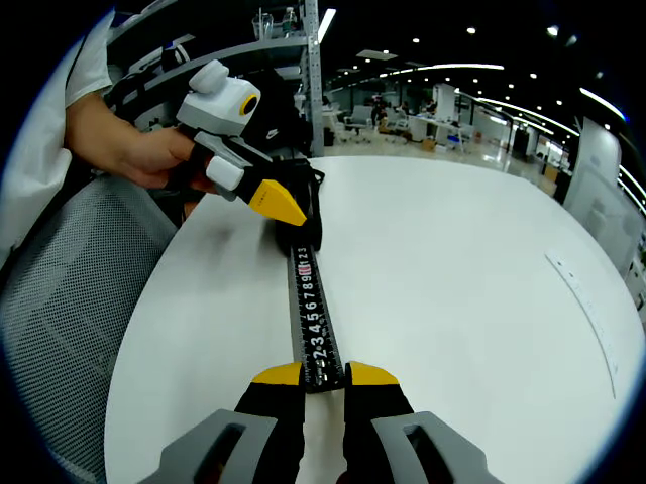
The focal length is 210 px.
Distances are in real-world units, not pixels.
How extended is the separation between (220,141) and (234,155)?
0.024 m

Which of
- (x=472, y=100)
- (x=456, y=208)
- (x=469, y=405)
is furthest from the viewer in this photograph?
(x=472, y=100)

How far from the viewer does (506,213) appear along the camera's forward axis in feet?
1.034

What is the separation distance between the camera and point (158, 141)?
14.4 cm

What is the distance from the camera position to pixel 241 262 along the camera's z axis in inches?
9.12

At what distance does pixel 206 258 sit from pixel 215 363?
0.143m

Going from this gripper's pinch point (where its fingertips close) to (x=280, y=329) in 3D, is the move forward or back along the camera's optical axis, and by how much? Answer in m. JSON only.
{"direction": "forward", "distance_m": 0.042}

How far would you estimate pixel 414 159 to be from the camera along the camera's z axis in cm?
55.7

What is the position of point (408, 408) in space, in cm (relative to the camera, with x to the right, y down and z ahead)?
(3.1, 5.7, 6.1)

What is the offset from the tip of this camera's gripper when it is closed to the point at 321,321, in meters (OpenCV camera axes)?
(-0.007, -0.019, 0.009)

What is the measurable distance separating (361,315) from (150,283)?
0.833 ft

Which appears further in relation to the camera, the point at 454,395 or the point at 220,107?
the point at 220,107

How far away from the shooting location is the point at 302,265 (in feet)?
0.623

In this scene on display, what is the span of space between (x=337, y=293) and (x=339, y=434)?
0.401 ft

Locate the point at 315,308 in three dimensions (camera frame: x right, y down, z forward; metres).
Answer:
(-0.007, 0.036, 0.144)

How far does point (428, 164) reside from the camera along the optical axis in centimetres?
52.6

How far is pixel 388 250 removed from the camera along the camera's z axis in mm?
239

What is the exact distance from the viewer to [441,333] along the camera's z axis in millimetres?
154

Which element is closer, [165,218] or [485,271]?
[485,271]

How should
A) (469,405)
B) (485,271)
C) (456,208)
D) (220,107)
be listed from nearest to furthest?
(469,405) < (220,107) < (485,271) < (456,208)

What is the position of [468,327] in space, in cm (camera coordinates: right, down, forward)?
(12.8, 6.4, 15.4)

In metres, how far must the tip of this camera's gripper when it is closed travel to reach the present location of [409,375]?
0.063

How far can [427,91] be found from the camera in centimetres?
392.5

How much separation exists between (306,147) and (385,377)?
1116 mm

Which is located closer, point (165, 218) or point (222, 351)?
point (222, 351)

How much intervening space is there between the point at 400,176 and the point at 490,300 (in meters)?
0.343

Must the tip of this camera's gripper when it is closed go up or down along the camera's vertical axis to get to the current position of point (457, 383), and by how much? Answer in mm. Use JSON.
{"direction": "down", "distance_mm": 35}
